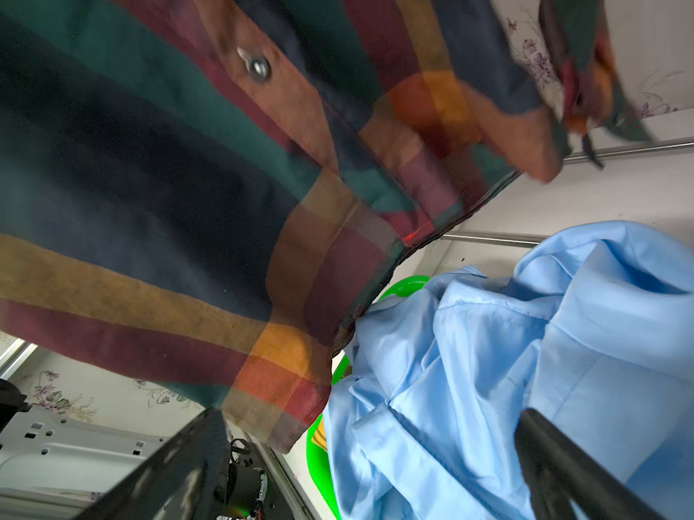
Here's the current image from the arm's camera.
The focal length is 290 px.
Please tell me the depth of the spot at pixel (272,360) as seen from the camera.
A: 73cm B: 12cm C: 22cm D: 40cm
C: 22cm
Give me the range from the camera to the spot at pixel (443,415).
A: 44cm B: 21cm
B: 21cm
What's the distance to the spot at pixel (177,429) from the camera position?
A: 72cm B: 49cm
A: 72cm
